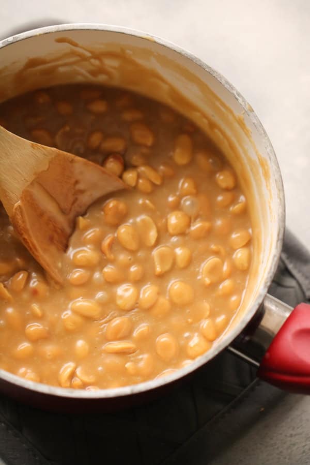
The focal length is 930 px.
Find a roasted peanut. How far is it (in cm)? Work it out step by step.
Location: (147, 230)
Edge pixels: (142, 215), (151, 246)
Size in pixels = √((151 − 142)² + (246 − 215)²) = 32 px
Actual size ≈ 1.4 cm
Depth = focal length × actual size ÷ size in pixels = 930 × 1.4 ÷ 32 = 40.7 cm
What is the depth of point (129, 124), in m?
0.411
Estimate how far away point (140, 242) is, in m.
0.397
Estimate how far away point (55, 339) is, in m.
0.383
